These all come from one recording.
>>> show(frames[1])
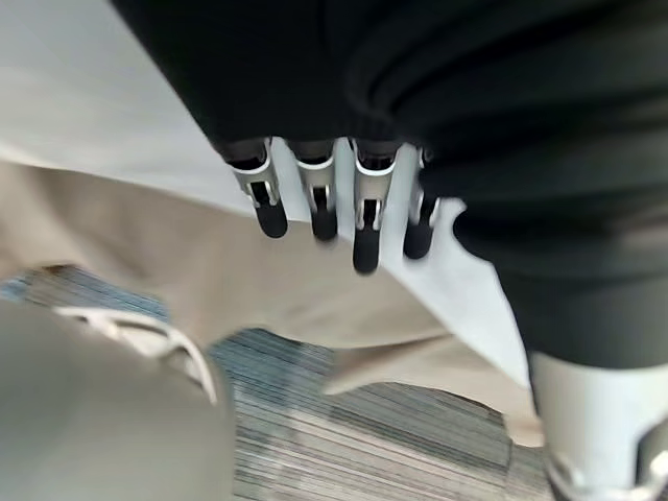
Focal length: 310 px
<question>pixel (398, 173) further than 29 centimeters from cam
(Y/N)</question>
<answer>N.</answer>
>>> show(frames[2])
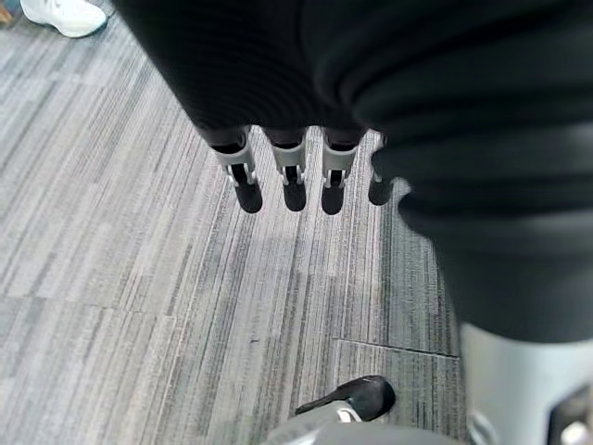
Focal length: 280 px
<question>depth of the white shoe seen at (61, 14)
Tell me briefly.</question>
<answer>It's roughly 75.2 centimeters from the lens.</answer>
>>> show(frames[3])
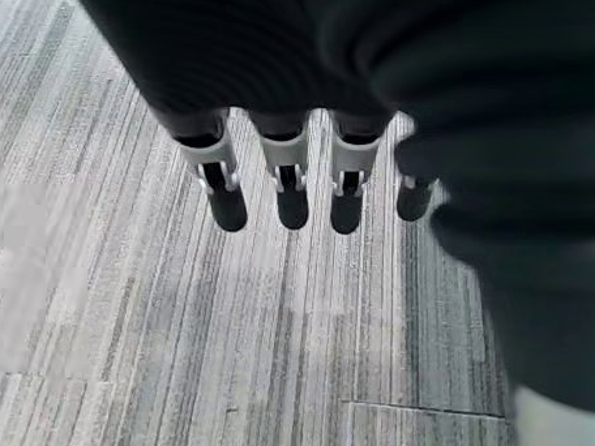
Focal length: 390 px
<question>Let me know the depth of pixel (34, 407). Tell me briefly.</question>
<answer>Depth: 48.6 centimeters.</answer>
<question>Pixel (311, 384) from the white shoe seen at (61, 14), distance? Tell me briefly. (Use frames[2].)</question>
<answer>Straight line: 112.7 centimeters.</answer>
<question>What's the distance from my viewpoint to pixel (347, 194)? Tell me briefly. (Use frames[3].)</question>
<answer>Maybe 17.3 centimeters.</answer>
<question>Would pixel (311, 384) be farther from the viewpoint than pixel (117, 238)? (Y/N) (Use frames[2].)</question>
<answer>N.</answer>
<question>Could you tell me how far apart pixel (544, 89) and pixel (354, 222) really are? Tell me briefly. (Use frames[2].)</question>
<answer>About 56.0 centimeters.</answer>
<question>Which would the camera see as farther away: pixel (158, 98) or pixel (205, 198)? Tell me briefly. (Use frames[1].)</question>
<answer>The more distant is pixel (205, 198).</answer>
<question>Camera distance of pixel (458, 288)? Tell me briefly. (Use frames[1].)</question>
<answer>The camera is 17.2 centimeters from pixel (458, 288).</answer>
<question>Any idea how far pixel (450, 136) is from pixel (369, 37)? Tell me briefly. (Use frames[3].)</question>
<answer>It comes to 1.9 centimeters.</answer>
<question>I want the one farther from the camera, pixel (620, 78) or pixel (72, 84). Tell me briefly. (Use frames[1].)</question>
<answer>Pixel (72, 84) is the more distant one.</answer>
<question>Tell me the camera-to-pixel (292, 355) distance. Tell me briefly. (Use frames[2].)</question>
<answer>Approximately 50.5 centimeters.</answer>
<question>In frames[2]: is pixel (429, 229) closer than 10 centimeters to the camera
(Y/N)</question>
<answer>Y.</answer>
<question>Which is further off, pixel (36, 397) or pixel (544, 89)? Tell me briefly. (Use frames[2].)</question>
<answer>Pixel (36, 397), I'd say.</answer>
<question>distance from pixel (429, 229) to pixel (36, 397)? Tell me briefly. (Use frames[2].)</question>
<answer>Somewhere around 69.9 centimeters.</answer>
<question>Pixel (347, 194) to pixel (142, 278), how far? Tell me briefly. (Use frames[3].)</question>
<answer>roughly 47.1 centimeters</answer>
